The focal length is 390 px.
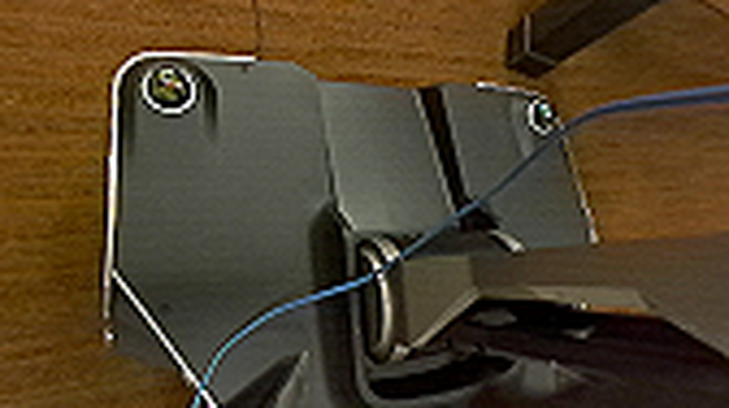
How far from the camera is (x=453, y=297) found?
0.302 metres

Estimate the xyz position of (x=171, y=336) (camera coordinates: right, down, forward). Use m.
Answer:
(-0.176, 0.121, 0.359)

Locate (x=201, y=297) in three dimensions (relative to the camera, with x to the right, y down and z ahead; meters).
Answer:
(-0.156, 0.089, 0.377)

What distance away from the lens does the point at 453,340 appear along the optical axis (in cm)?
31.7

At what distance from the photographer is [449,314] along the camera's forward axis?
1.014ft

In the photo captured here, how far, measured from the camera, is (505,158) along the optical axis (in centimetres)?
58.5

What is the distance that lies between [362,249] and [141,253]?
0.691 ft

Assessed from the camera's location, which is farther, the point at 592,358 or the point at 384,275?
the point at 384,275

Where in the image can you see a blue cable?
[457, 219]

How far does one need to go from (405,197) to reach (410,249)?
0.636ft

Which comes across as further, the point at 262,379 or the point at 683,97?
the point at 683,97

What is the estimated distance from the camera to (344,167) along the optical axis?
50.7 centimetres

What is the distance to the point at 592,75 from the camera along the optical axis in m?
1.079

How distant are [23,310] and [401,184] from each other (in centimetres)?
57.2

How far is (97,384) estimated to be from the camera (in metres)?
0.583

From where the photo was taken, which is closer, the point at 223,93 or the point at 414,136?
the point at 223,93

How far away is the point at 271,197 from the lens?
0.428 meters

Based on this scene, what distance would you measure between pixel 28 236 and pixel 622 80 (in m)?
1.398
